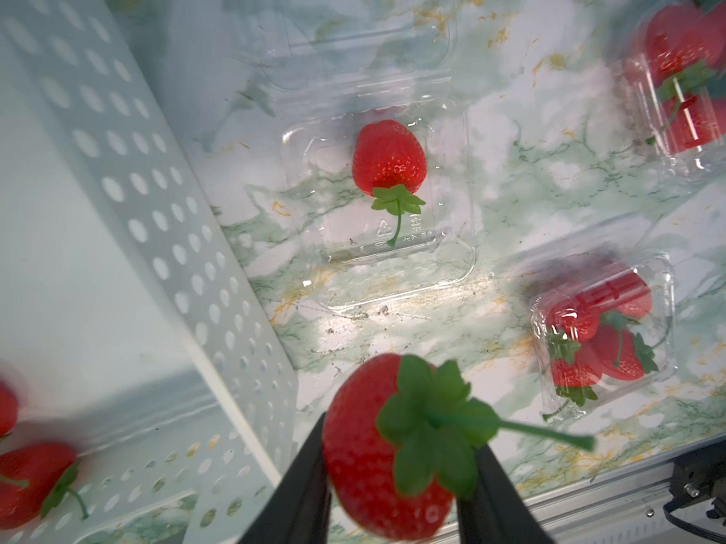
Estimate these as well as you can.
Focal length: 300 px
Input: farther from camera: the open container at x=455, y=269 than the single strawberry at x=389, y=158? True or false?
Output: true
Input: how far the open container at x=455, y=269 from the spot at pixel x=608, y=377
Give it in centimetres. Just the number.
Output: 13.2
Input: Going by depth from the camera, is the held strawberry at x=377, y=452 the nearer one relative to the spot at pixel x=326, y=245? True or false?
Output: true
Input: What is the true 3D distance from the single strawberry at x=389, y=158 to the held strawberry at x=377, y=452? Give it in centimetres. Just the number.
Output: 13.0
